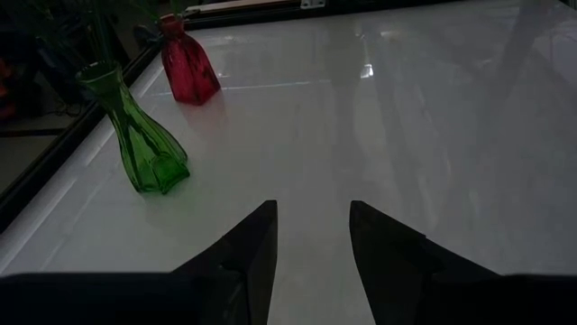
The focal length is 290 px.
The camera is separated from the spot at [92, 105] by 43.9 cm.
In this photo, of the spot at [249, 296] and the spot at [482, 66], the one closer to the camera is the spot at [249, 296].
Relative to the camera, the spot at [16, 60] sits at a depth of 207.5 cm.
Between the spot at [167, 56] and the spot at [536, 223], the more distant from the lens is the spot at [167, 56].
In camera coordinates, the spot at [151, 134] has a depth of 28.5 cm.
